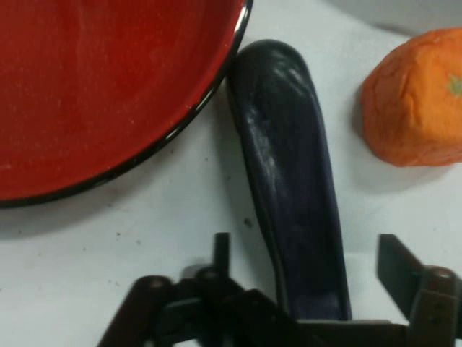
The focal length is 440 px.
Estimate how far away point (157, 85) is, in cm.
22.4
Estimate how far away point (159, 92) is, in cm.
22.0
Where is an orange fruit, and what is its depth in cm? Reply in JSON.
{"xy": [411, 97], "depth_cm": 18.0}
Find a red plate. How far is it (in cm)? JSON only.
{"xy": [105, 79], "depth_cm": 22.8}
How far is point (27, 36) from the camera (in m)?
0.231
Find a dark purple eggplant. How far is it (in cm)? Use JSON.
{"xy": [273, 100], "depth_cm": 19.8}
